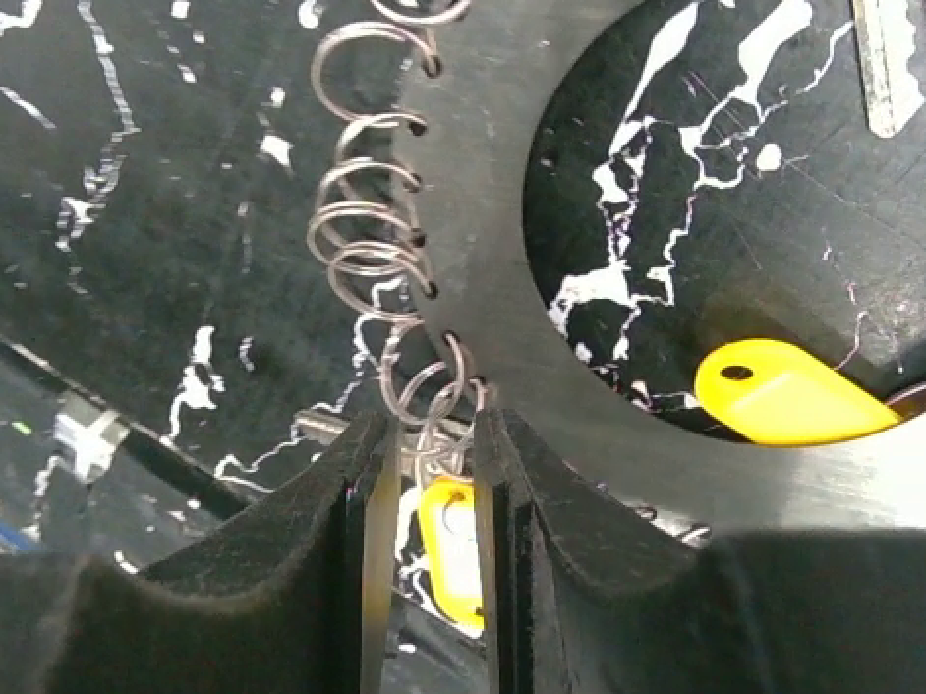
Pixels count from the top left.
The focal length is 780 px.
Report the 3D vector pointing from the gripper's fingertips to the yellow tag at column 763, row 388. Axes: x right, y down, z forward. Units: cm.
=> (6.5, -0.5, -0.8)
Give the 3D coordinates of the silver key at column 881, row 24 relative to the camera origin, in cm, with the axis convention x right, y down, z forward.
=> (6.8, -4.7, 12.2)
